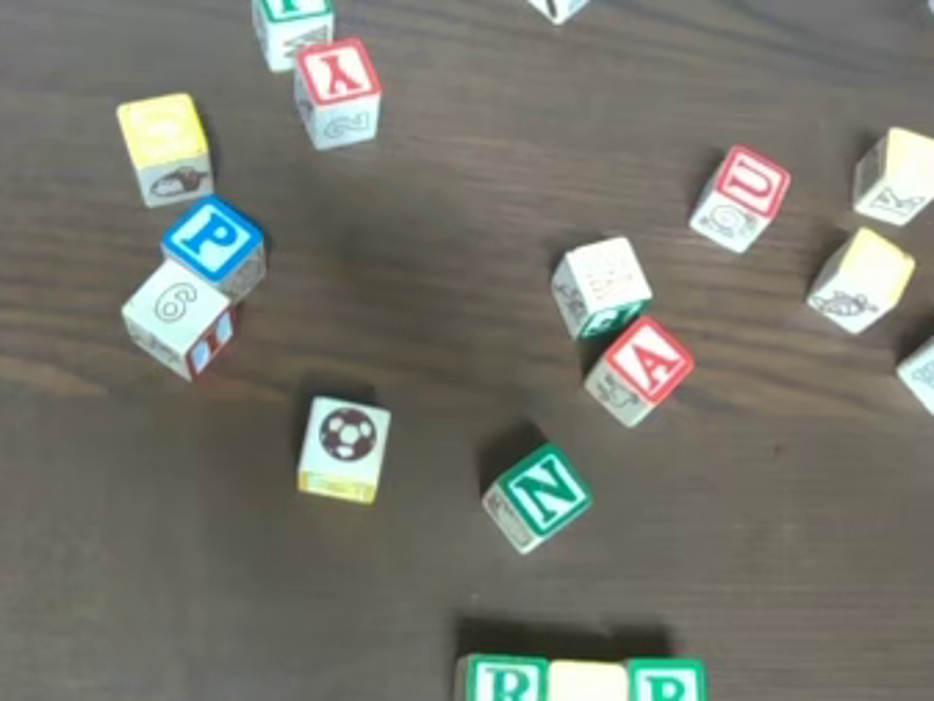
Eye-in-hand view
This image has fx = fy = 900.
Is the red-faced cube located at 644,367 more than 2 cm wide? yes
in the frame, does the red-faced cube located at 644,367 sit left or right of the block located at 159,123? right
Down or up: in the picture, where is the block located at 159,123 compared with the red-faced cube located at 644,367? up
